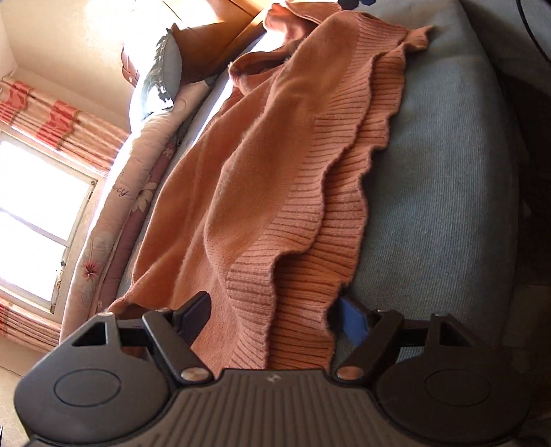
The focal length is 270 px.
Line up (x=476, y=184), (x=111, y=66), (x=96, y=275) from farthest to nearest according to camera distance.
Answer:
(x=111, y=66) > (x=96, y=275) > (x=476, y=184)

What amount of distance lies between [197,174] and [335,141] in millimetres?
264

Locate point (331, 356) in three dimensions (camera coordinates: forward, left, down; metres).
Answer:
(0.136, -0.032, 0.076)

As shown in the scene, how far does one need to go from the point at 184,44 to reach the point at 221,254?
3.824 ft

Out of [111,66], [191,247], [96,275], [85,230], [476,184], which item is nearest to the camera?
[476,184]

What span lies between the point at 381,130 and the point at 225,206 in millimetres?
158

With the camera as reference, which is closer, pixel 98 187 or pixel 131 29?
pixel 131 29

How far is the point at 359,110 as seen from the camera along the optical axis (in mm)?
199

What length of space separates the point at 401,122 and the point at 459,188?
7.4 centimetres

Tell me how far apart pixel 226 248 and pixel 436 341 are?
0.19 metres

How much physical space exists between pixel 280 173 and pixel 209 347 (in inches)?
6.97

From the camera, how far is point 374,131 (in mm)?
180

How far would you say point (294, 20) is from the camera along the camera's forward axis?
370mm

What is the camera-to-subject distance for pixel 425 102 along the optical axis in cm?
15.6

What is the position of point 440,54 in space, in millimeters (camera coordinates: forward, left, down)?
(158, -140, -146)

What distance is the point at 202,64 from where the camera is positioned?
41.47 inches

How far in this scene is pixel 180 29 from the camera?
868mm

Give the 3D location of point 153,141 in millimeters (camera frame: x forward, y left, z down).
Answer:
(938, 483, -328)

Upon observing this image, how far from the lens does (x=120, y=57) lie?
131.7cm

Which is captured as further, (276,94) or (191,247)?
(191,247)

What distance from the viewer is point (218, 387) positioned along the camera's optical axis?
0.172 ft

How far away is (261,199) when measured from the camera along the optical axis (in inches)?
9.55

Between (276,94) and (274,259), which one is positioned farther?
(276,94)
